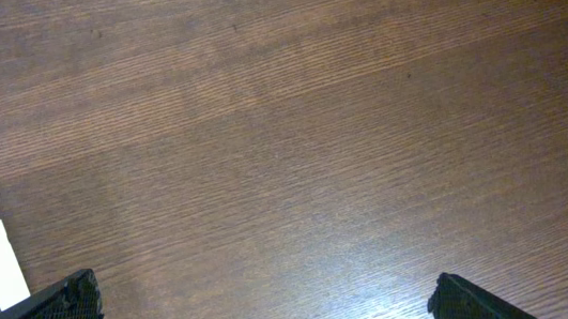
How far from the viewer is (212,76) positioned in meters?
0.296

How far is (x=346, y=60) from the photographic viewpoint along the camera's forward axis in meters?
0.321

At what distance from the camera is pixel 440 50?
341 millimetres

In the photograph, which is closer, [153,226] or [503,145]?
[153,226]

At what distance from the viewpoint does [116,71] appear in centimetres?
28.0

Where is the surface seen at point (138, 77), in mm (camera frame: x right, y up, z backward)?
(-122, 68, -284)

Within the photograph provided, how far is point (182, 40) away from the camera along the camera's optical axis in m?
0.293

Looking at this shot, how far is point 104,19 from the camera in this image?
0.923 ft

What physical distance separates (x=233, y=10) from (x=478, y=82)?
244mm

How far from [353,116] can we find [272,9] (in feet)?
0.396

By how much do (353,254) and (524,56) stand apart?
265 millimetres

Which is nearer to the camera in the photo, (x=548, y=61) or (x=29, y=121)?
(x=29, y=121)

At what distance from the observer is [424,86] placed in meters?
0.334

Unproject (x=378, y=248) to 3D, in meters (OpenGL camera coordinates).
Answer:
(0.084, -0.080, -0.314)

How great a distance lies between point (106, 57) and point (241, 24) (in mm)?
117

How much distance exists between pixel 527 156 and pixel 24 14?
472 mm

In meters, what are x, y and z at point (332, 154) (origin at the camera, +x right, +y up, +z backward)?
(0.042, 0.004, -0.312)

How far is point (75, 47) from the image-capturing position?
0.903 feet

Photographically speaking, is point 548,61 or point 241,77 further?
point 548,61

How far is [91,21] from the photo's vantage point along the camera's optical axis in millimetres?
279

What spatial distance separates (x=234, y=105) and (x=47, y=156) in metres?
0.156
